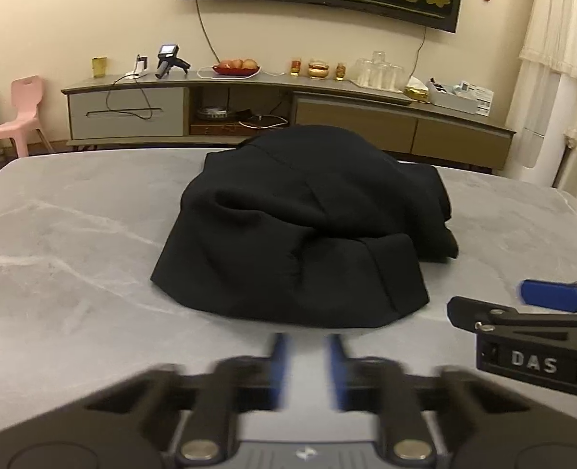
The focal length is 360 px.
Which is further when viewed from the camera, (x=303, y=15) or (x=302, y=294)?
(x=303, y=15)

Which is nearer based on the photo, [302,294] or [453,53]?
[302,294]

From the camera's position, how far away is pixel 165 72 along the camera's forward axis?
4.763ft

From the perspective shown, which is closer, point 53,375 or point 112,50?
point 53,375

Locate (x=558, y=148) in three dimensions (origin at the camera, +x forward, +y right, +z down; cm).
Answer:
(153.7, 146.1, -51.2)

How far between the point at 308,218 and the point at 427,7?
5.663 ft

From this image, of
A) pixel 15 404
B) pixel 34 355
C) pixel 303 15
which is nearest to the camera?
pixel 15 404

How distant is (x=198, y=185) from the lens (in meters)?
0.32

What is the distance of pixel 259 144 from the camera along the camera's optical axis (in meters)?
0.38

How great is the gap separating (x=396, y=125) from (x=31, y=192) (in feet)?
4.77

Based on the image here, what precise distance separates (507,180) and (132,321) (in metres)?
0.73

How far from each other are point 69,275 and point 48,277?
0.03m

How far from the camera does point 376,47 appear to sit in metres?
1.64

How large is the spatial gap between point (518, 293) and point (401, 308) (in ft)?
0.51

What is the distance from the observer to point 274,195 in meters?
0.30

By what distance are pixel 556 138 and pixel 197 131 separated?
6.010 ft

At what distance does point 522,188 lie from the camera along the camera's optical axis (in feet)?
2.09

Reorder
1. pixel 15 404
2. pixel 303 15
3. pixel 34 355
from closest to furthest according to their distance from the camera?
pixel 15 404 → pixel 34 355 → pixel 303 15

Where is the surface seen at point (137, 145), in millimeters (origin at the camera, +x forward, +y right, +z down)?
(1540, -698, -420)

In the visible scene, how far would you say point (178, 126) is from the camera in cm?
148.7

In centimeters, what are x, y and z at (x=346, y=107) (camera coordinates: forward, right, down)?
(148.1, 24.2, -55.1)

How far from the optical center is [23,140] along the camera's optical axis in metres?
1.48

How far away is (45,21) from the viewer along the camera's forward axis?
4.505 ft
